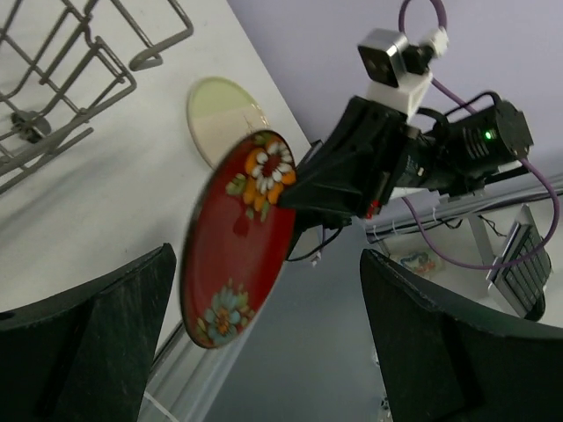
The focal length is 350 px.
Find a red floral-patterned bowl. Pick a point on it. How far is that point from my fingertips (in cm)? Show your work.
Where the fingertips would meet: at (266, 254), depth ≈ 14.9 cm
Red floral-patterned bowl: at (239, 233), depth ≈ 26.4 cm
Ahead = object depth − fingertip depth = 26.4 − 14.9 = 11.5 cm
Right of the fingertips ≈ -2.5 cm
Down from the fingertips ≈ -0.2 cm
Total distance = √(ahead² + right² + down²) = √(11.5² + (-2.5)² + (-0.2)²) = 11.8 cm
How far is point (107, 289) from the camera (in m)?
0.10
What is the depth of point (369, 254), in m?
0.14
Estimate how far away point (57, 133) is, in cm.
21.6
